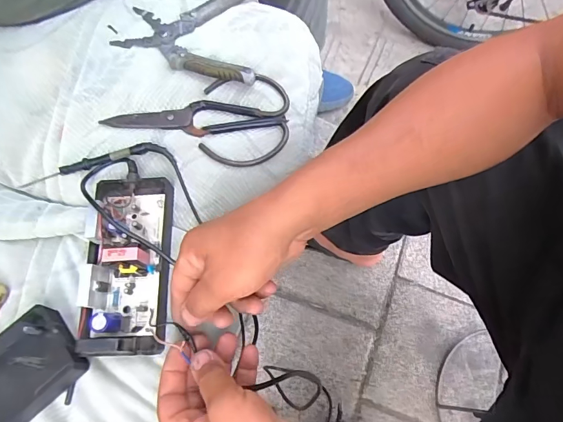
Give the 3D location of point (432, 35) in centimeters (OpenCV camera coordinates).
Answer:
(41.1, -48.0, 110.5)

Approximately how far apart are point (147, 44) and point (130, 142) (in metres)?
0.12

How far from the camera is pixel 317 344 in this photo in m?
0.78

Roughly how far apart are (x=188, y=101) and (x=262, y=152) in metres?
0.10

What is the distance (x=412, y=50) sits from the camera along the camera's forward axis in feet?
3.60

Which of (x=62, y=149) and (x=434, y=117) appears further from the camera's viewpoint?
(x=62, y=149)

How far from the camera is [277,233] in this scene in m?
0.31

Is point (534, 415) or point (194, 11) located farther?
point (194, 11)

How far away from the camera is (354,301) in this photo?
32.00 inches

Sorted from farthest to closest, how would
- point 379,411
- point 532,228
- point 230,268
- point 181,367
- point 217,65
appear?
point 379,411 > point 217,65 > point 532,228 > point 181,367 > point 230,268

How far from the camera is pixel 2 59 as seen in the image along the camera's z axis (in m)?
0.46

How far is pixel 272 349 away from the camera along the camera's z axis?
767 millimetres

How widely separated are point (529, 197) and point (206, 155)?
1.068ft

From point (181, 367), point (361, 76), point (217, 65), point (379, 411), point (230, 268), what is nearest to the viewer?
point (230, 268)

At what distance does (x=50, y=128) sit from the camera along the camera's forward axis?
448mm

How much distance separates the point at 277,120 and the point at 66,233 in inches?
9.99

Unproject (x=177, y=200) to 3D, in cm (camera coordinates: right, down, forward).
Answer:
(-11.1, -1.1, 43.0)

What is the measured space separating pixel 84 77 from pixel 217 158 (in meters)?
0.18

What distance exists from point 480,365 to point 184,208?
2.231ft

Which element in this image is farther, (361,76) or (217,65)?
(361,76)

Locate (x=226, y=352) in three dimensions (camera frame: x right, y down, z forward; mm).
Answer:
(-49, 126, 358)

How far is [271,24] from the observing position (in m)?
0.48

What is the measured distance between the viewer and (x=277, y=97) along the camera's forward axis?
44.1 cm
